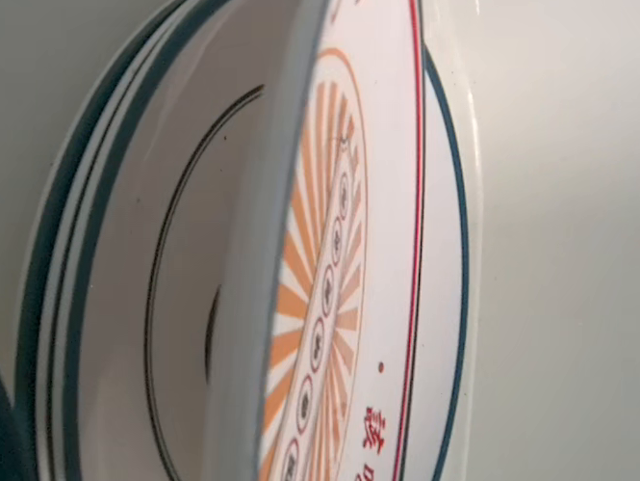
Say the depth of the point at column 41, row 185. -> 12.3 centimeters
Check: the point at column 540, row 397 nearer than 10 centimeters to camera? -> nope
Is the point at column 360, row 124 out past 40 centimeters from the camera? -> nope
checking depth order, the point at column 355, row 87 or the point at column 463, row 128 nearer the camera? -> the point at column 355, row 87
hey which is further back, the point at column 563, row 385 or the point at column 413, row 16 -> the point at column 563, row 385
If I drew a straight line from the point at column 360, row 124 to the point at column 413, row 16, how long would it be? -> 4.1 centimeters
